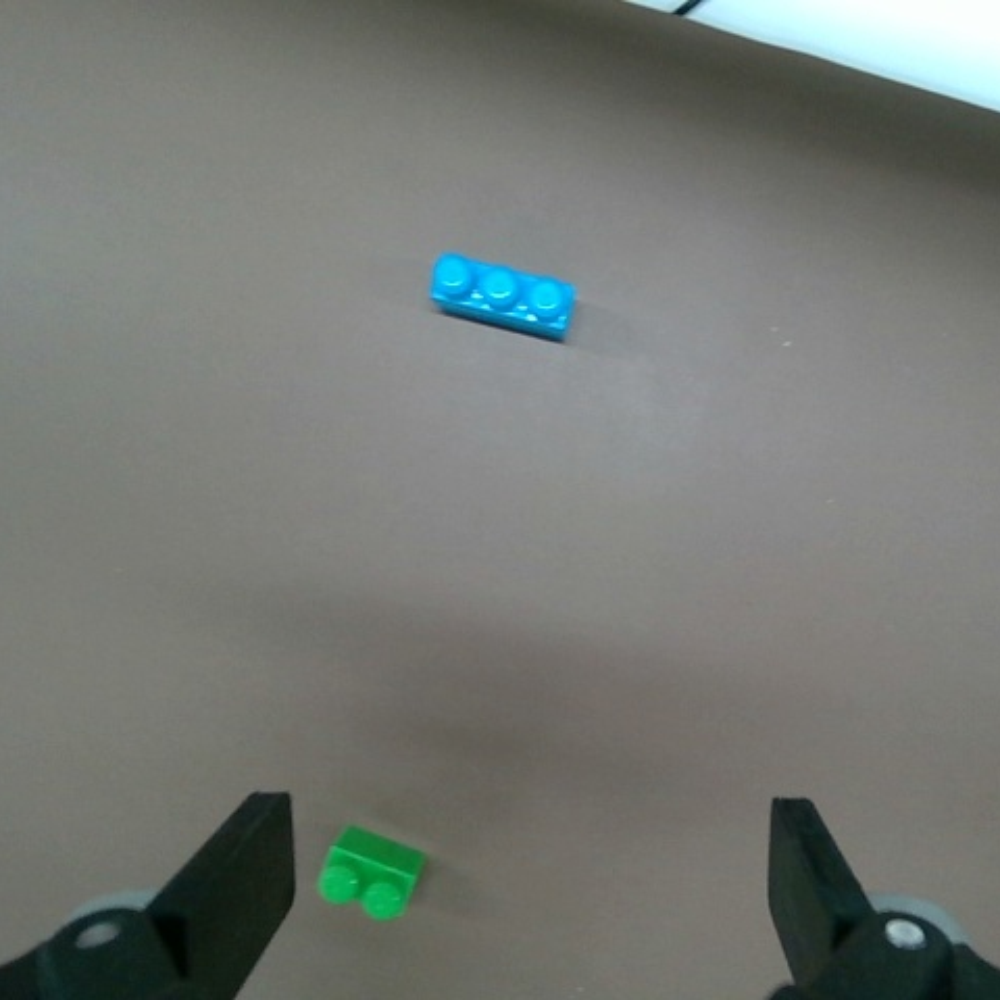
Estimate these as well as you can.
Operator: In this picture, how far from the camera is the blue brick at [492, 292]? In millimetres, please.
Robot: Close to 532 millimetres.
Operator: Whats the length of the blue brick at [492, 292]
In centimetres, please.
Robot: Around 9.4 centimetres, longest side.
